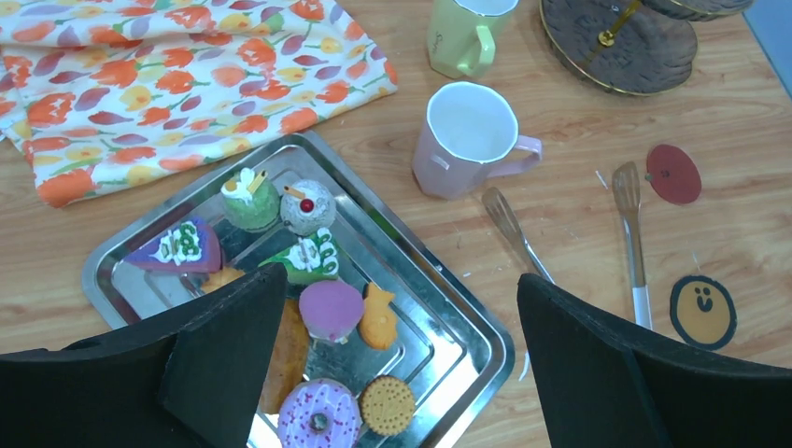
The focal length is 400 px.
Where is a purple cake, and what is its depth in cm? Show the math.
Location: (185, 249)
Endpoints: (172, 229), (172, 271)
Size in the image = 271 − 229 = 42 px
Physical size ≈ 3.7 cm
Distance from the camera = focal length × physical size ÷ size in the image = 400 × 3.7 ÷ 42 = 35.2 cm
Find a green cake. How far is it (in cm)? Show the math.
Location: (309, 259)
Endpoints: (294, 246), (312, 283)
Size in the image = √((312 − 294)² + (283 − 246)²) = 41 px
Physical size ≈ 3.9 cm
Distance from the camera = focal length × physical size ÷ size in the image = 400 × 3.9 ÷ 41 = 38.0 cm
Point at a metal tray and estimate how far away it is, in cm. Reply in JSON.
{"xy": [449, 355], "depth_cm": 39.3}
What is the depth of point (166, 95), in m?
0.422
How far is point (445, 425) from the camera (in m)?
0.369
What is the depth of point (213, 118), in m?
0.423
